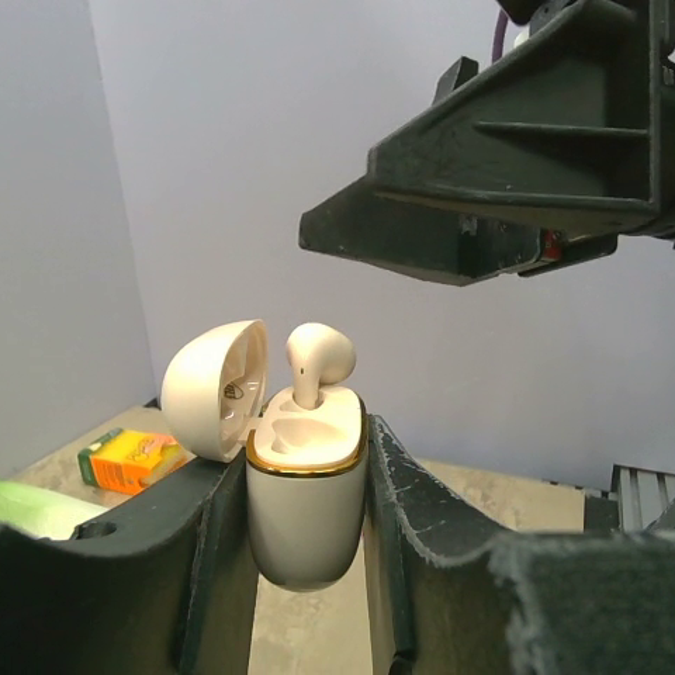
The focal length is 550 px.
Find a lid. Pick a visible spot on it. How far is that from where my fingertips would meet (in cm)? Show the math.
Where the fingertips would meet: at (314, 432), depth ≈ 14.8 cm
Lid: at (215, 378), depth ≈ 10.6 cm
Ahead = object depth − fingertip depth = 10.6 − 14.8 = -4.2 cm
Right of the fingertips ≈ -1.7 cm
Down from the fingertips ≈ -1.7 cm
Distance = √(ahead² + right² + down²) = √((-4.2)² + (-1.7)² + (-1.7)²) = 4.8 cm
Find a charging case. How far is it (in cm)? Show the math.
Location: (305, 456)
Edges: (211, 330), (354, 554)
Size in the image = √((354 − 211)² + (554 − 330)²) = 266 px
Actual size ≈ 5.7 cm
Distance = focal length × actual size ÷ size in the image = 550 × 5.7 ÷ 266 = 11.8 cm
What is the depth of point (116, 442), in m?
0.71
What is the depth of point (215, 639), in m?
0.08
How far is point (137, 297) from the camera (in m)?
0.91
